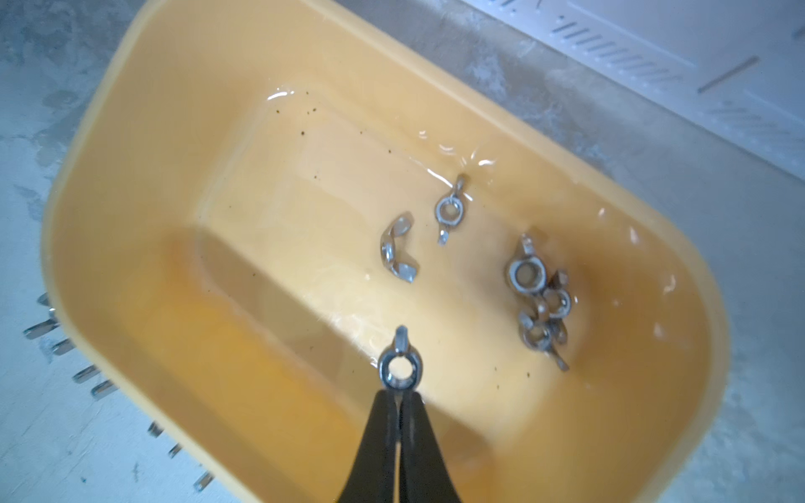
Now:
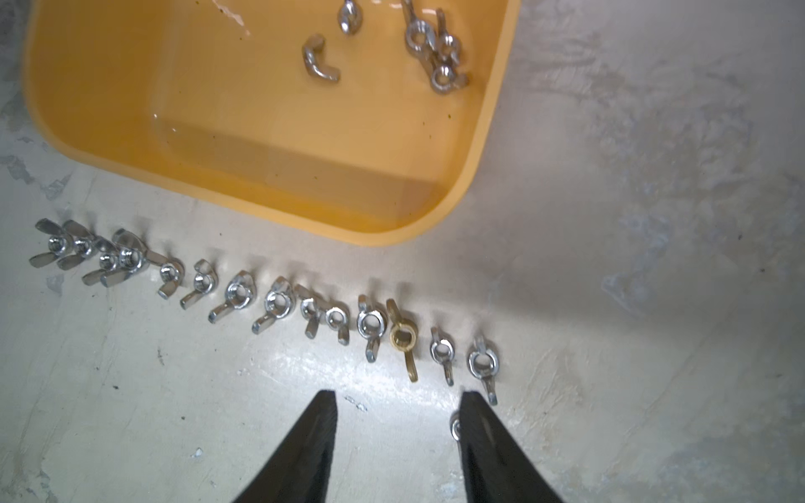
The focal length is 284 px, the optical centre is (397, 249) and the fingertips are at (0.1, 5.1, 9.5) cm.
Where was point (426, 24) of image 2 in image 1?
[540, 265]
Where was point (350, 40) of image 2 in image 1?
[442, 234]
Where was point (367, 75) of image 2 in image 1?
[448, 286]
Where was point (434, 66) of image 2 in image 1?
[531, 313]
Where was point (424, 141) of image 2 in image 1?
[490, 389]
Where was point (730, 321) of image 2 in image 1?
out of view
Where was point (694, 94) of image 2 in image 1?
out of view
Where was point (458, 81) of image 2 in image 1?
[551, 351]
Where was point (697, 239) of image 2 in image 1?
out of view
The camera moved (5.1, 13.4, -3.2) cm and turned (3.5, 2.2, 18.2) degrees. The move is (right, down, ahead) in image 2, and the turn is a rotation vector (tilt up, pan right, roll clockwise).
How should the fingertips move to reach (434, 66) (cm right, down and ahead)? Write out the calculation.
In image 1: (531, 313)
Lens distortion: small
Corrected for the turn = (531, 313) rotated by (-3.5, -2.2, -18.2) degrees = (535, 286)
Parallax in y = 286 - 66 = 220 px
Pixels from centre = 286 - 249 = 37 px
Depth = (focal length · move down - pixels from centre · move ahead) / parallax = (284 · 13.4 - 37 · (-3.2)) / 220 = (3805.6 - (-118.4)) / 220 = 3924 / 220 = 17.8 cm
Right of the camera ≈ 2.3 cm
Down from the camera ≈ -10.6 cm
Offset = (right, down, depth) - fingertips = (2.3, -10.6, 17.8) - (0.1, 5.1, 9.5) = (2.2, -15.7, 8.3) cm
Would closing now pinch that exact spot? no
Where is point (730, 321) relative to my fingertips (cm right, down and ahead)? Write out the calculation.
In image 1: out of view, so can't triangulate
Depth ≈ 17.5 cm
Right of the camera ≈ 20.7 cm
Down from the camera ≈ 4.2 cm
Offset = (right, down, depth) - fingertips = (20.7, 4.2, 17.5) - (0.1, 5.1, 9.5) = (20.6, -0.9, 8.0) cm
Would closing now pinch that exact spot? no
